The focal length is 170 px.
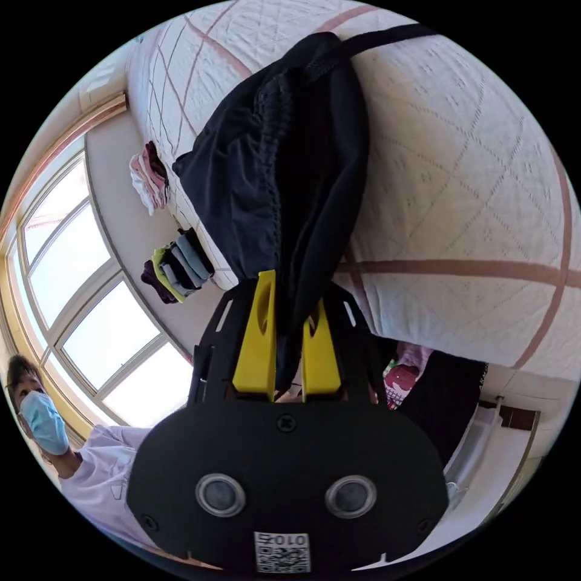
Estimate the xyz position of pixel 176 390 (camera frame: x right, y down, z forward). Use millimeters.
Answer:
(-1108, 908, 1250)

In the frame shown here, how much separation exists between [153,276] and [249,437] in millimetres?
834

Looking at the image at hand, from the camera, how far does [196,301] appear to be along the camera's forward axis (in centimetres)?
112.5

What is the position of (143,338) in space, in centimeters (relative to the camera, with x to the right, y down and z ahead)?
(-128.7, 36.4, 109.9)

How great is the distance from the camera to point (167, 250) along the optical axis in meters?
0.621

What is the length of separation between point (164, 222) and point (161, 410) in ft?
5.791

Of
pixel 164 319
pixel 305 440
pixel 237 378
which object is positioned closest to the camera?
pixel 305 440

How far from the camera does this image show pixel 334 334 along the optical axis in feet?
0.258

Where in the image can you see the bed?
(460, 200)

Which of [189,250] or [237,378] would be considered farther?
[189,250]

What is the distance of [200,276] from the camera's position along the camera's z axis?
0.680m

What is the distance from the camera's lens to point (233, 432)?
41mm

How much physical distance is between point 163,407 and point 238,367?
203.7cm

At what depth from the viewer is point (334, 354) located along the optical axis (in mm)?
70

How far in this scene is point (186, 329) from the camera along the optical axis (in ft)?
3.719

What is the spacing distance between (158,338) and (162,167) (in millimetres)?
1265

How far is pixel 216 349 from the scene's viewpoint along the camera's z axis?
0.231 ft
